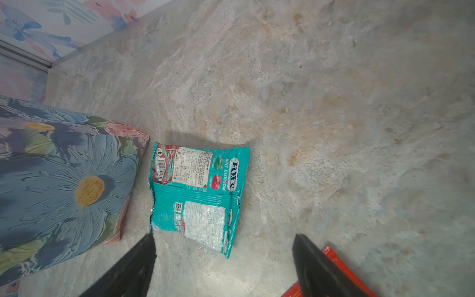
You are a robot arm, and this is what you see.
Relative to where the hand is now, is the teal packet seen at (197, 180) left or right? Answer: Left, judging by the image.
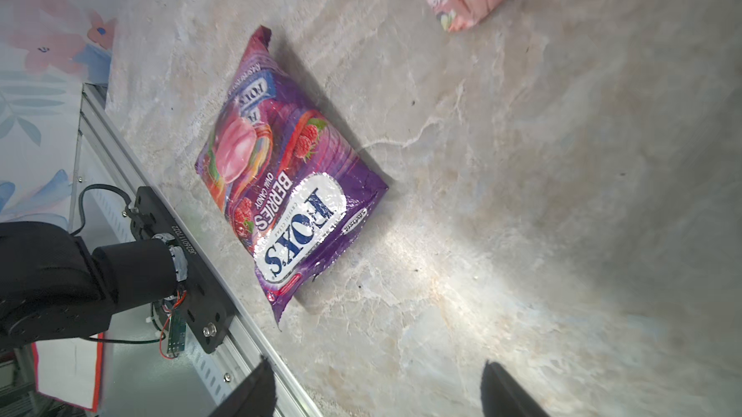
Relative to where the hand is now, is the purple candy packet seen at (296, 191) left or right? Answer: Left, judging by the image.
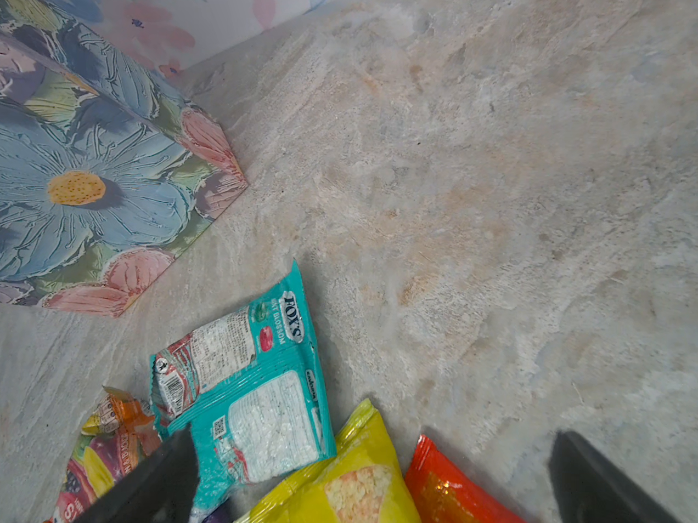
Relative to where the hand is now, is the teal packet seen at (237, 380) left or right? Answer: Left, judging by the image.
